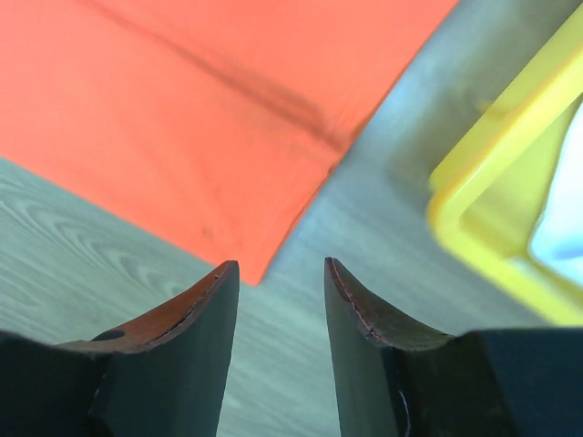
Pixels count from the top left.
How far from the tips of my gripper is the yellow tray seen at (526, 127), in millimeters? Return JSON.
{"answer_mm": 118}
